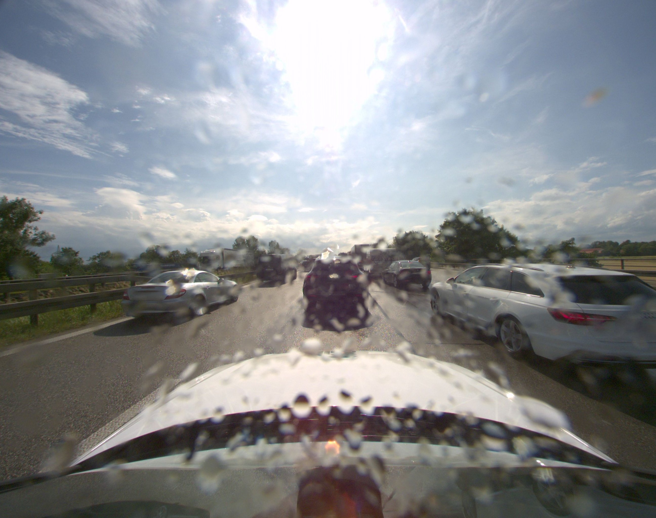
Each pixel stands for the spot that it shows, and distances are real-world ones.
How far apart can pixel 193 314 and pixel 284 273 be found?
9.48 metres

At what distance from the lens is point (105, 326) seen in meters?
5.97

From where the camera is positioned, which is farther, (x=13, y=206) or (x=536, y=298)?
(x=13, y=206)

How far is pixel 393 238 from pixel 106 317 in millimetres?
69305

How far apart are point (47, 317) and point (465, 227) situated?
39712 millimetres

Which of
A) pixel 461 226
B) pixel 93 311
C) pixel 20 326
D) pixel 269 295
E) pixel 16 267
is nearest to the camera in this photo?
pixel 20 326

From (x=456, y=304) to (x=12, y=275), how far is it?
36429 mm

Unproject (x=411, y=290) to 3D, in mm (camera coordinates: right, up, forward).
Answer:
(3738, -1563, 11684)

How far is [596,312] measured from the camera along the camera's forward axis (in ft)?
9.36

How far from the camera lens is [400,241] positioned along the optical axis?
212 ft

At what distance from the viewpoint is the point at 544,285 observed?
342 centimetres

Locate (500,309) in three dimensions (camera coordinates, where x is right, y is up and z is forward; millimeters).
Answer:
(2726, -827, 3984)

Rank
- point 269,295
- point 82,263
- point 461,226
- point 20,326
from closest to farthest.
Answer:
point 20,326 < point 269,295 < point 461,226 < point 82,263

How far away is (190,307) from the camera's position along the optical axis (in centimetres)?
650

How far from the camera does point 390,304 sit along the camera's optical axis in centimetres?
817

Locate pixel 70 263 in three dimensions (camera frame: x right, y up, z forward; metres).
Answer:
(-61.27, -1.41, 57.32)

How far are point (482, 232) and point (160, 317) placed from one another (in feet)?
124

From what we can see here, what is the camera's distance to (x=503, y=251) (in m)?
34.6

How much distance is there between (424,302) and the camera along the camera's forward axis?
8512 millimetres

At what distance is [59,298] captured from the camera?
686 cm

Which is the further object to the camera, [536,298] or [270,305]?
[270,305]

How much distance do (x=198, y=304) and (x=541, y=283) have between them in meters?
7.51
